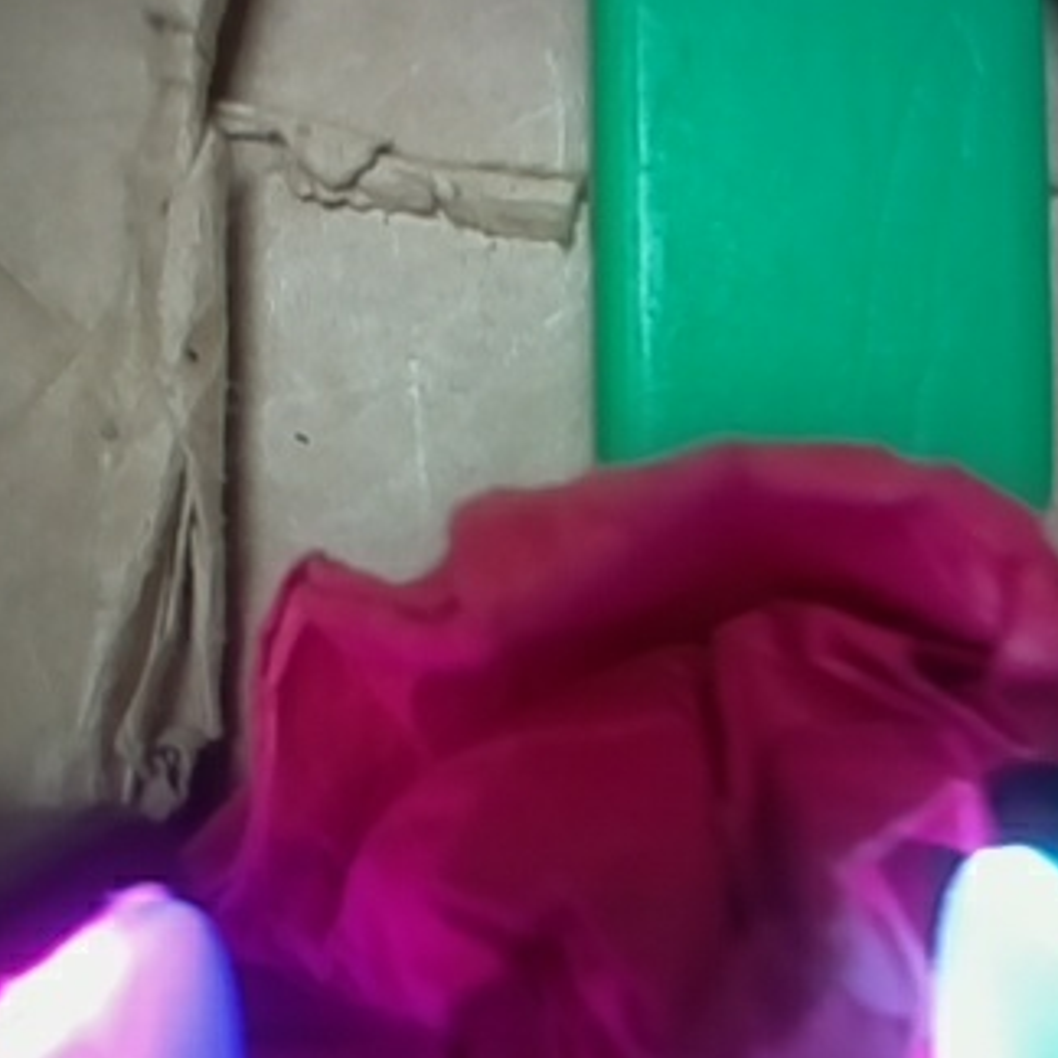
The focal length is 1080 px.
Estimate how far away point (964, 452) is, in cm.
7.0
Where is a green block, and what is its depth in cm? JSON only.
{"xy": [821, 155], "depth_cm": 7.0}
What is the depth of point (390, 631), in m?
0.073
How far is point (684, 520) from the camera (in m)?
0.069
